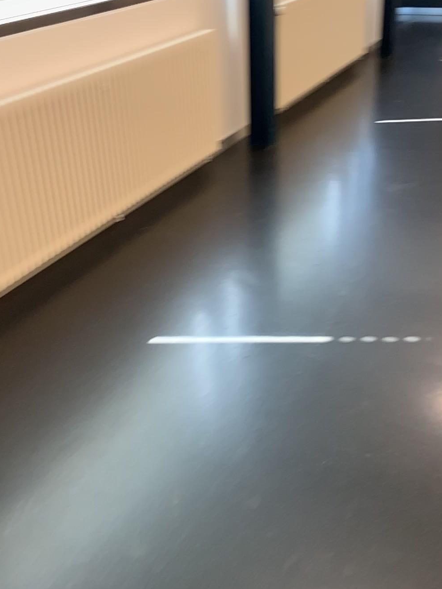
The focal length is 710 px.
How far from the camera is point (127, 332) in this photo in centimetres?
285

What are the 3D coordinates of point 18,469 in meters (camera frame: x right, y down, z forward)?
(-0.62, 0.53, 2.18)

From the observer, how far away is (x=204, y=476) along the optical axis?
7.01 feet

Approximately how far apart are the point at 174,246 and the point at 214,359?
101 centimetres

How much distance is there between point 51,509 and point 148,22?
2759 millimetres

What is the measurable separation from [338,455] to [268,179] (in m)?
2.43

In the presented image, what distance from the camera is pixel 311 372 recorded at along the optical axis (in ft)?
8.41

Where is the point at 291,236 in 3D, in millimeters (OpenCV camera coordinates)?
(354, -295, 3568)

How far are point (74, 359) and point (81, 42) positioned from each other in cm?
160

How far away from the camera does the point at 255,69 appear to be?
471cm

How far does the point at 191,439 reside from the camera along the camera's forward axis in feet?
7.47

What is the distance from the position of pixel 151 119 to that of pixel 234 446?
2.18 m

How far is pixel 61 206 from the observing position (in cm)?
327

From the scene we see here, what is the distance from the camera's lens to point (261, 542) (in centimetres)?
191

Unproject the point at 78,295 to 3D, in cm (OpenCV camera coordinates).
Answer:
(-63, 1, 313)

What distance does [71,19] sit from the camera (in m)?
3.26

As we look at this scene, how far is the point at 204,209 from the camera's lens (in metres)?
3.91

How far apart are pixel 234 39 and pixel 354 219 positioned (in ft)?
5.41
